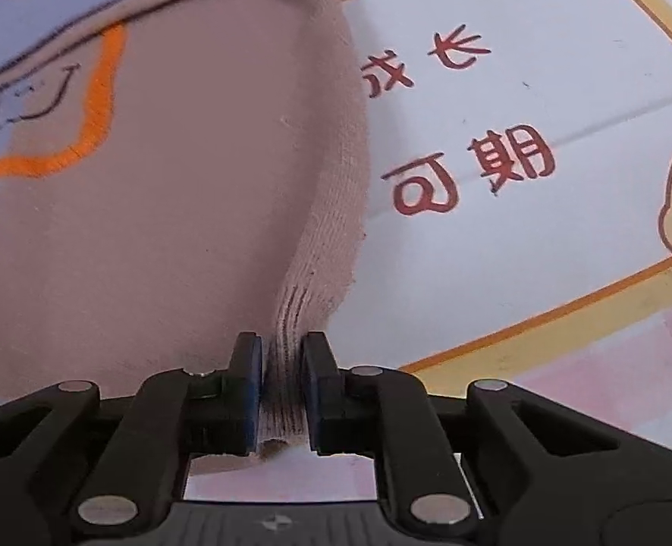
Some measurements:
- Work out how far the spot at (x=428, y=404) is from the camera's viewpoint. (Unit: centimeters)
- Roughly 8.9 centimeters from the viewpoint.
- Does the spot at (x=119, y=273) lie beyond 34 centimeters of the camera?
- no
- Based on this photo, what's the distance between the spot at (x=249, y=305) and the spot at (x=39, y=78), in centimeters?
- Around 23.6 centimeters, point to point.
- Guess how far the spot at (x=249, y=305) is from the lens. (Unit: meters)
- Somewhere near 0.174 meters.
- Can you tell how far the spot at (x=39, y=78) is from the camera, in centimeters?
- It's about 29.8 centimeters away.
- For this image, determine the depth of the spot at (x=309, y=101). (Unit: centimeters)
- About 22.5 centimeters from the camera.
